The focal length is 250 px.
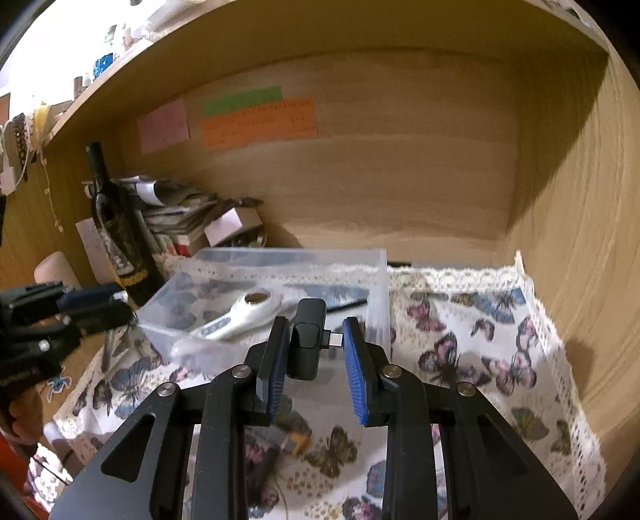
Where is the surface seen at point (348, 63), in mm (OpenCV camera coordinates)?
(48, -280, 256)

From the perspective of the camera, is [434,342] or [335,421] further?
[434,342]

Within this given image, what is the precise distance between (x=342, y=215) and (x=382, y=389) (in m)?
0.342

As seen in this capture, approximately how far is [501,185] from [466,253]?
0.133 metres

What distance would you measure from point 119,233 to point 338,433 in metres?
0.389

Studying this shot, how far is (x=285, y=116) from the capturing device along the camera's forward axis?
12.69 inches

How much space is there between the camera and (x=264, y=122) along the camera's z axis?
33.3cm

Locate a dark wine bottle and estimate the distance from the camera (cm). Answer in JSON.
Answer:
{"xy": [116, 228], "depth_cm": 28.4}

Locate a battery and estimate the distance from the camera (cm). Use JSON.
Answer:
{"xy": [294, 436], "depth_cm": 17.6}

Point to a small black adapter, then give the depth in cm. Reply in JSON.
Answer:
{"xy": [306, 340], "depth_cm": 11.5}

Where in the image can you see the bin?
[376, 280]

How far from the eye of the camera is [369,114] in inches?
11.62

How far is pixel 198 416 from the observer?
0.063 meters

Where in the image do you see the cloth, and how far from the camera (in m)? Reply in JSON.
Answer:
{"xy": [480, 344], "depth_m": 0.223}

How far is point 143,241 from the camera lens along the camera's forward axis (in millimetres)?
339

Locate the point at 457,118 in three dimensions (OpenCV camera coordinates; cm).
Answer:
(20.3, -20.8, 25.9)

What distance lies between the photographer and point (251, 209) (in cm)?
40.6

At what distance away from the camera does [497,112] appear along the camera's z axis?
229 millimetres

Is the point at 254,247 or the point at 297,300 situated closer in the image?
the point at 297,300

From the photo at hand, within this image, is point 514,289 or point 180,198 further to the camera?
point 180,198

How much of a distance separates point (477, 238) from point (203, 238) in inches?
18.06

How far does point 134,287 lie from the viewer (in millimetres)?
332
